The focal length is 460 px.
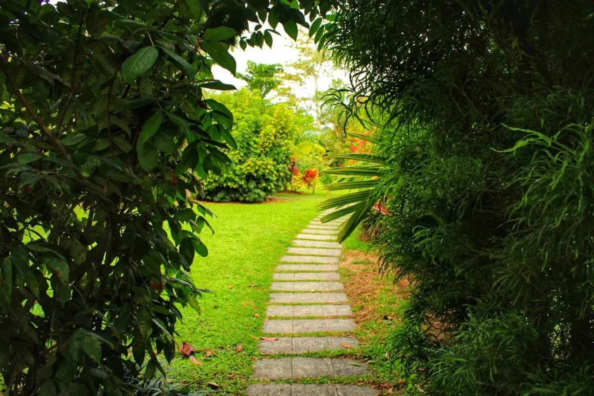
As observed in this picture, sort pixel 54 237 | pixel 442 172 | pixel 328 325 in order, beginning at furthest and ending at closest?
pixel 328 325 → pixel 442 172 → pixel 54 237

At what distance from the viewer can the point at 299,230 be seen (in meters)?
8.27

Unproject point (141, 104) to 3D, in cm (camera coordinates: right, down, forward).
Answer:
(-43, -26, 125)

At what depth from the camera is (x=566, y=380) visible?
4.28 ft

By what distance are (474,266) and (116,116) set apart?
1434 millimetres

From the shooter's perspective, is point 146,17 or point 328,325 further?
point 328,325

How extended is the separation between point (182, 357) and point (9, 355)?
2108 millimetres

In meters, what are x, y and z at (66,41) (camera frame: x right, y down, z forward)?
(-0.77, -0.52, 1.54)

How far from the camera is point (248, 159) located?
10977 mm

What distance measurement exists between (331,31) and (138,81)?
1.12 meters

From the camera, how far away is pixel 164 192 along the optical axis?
1.60 meters

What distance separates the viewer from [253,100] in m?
12.0

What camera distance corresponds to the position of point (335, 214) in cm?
366

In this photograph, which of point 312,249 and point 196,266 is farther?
point 312,249

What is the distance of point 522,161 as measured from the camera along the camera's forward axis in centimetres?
140

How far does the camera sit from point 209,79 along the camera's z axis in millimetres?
1371

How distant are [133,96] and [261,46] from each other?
0.94 meters

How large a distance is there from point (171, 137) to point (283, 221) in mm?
7461

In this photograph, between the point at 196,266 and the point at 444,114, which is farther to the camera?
the point at 196,266

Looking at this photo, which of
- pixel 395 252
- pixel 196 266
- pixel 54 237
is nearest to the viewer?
pixel 54 237

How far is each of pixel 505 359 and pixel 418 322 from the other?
824mm

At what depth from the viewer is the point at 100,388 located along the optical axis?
1.84 meters

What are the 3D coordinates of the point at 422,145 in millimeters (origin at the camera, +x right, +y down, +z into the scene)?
(643, -272, 2354)
